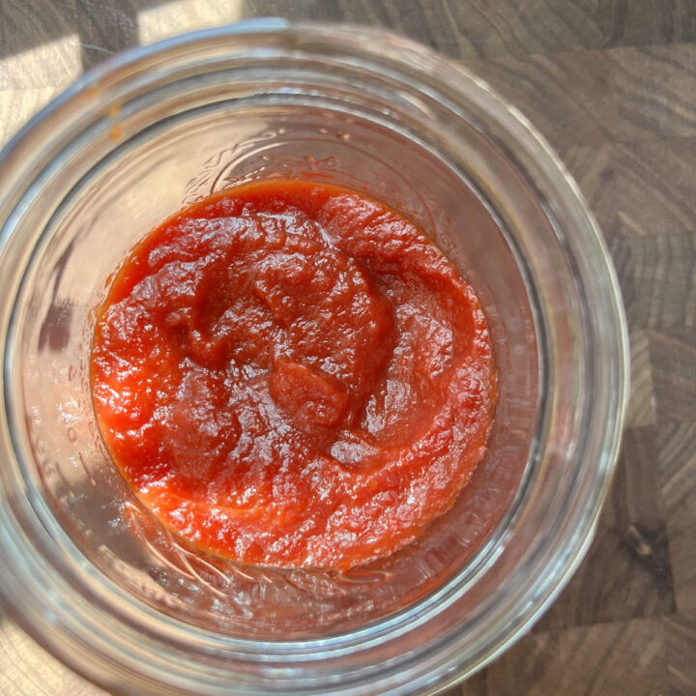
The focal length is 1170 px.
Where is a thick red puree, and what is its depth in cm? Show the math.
Location: (292, 375)
Edge pixels: (106, 300), (483, 450)
Span in the image = sqrt((483 - 106)**2 + (450 - 300)**2) = 406 px
True span ~ 6.9 cm
Depth = focal length * true span / span in the image = 1170 * 6.9 / 406 = 19.9 cm
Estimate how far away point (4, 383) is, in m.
0.191
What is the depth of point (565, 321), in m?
0.187
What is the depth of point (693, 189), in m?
0.213
